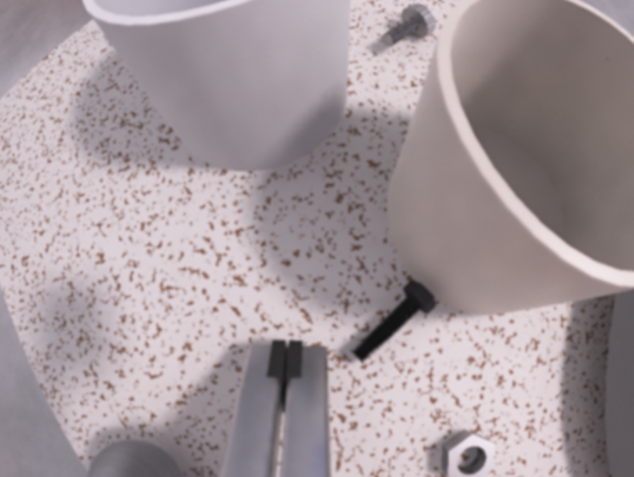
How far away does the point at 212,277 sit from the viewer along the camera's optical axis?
149 mm

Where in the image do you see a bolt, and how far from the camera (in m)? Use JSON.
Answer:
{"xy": [397, 318], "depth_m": 0.132}

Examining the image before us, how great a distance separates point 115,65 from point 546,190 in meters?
0.245

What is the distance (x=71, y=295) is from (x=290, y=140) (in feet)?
0.416

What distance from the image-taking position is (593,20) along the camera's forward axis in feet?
0.256

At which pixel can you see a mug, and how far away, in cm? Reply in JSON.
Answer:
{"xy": [555, 152], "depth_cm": 13.7}

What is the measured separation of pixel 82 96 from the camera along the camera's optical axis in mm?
179

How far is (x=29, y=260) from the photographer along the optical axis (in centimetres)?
15.5

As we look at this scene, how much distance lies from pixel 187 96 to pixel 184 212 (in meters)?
0.064

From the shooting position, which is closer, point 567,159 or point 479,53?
point 479,53

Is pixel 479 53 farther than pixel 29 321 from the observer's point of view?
No

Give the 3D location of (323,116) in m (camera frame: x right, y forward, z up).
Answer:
(0.003, 0.144, 0.049)

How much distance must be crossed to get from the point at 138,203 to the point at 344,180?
9.6 centimetres

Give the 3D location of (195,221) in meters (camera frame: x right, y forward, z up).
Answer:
(-0.053, 0.155, 0.007)

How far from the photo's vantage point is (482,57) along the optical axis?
107 millimetres

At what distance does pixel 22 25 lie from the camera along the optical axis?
0.699 feet

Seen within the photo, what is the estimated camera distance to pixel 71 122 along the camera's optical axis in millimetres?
175

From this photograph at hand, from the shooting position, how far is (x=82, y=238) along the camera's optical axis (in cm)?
15.6

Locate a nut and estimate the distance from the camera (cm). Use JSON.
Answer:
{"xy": [473, 468], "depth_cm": 11.9}
